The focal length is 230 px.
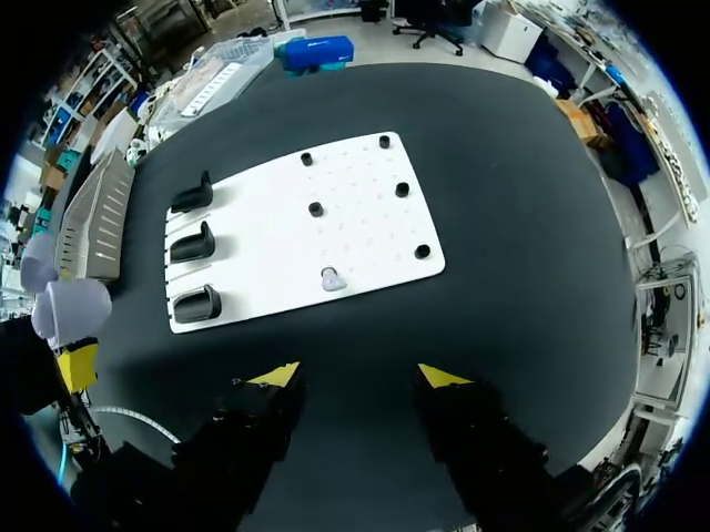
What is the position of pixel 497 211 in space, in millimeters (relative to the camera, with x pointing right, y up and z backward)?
(145, 71, -208)

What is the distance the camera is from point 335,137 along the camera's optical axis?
0.227 metres

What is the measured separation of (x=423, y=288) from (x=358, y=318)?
6.2cm

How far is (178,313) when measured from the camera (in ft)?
0.565

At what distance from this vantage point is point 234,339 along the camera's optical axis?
0.203 metres

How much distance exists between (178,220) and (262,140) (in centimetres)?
14.3

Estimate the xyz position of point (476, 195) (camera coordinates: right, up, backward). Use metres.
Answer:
(0.121, 0.086, -0.211)

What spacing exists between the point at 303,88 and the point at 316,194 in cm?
20.0

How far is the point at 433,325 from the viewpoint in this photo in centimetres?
19.7

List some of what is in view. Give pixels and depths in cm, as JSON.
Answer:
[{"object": "loose earbud", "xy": [331, 278], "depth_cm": 16.4}, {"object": "board", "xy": [355, 222], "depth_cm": 20.3}]

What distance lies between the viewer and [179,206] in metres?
0.191

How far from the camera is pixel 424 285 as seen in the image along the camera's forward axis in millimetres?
202

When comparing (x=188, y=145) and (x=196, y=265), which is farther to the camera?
(x=188, y=145)

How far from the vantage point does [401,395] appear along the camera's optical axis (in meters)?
0.190

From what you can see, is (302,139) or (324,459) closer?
(324,459)

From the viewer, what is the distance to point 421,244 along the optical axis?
0.198 meters

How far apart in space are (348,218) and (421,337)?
123 millimetres
